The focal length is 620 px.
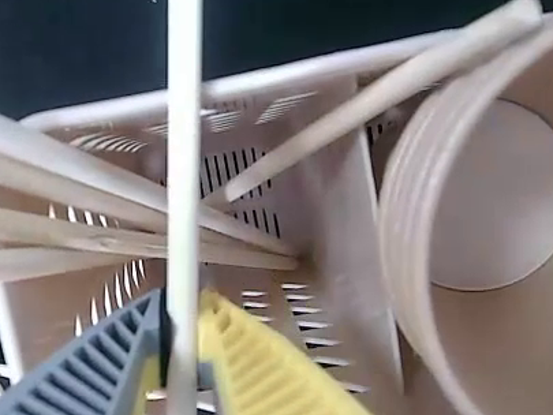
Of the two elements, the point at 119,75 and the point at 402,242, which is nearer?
the point at 402,242

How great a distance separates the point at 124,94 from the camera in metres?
0.27

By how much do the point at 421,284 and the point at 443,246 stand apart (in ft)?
0.28

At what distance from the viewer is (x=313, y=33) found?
0.893 feet

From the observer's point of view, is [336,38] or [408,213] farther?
[336,38]

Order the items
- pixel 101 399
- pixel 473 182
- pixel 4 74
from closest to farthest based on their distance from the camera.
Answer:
pixel 101 399 → pixel 473 182 → pixel 4 74

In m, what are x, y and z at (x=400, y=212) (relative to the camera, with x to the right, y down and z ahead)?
(0.022, 0.001, 0.112)

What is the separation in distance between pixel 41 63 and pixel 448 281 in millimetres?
193

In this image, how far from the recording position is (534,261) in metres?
0.19

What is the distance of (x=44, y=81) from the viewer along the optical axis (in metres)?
0.27

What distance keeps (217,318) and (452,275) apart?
0.279ft

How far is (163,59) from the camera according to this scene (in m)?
0.27

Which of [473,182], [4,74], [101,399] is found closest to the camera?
[101,399]

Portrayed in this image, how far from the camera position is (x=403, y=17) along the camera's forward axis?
0.28 meters

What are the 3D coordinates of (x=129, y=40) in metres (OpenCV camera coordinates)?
(-0.065, -0.074, 0.269)

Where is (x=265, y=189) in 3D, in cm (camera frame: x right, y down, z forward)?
(-0.5, -0.8, 26.3)

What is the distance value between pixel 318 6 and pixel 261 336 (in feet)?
0.63

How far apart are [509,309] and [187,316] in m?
0.10

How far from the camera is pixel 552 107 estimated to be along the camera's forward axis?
0.17 m

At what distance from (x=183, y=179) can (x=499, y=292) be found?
0.11m

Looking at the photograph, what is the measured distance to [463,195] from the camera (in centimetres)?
18.0

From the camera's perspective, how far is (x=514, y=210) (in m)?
0.18

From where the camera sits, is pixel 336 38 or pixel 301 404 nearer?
pixel 301 404
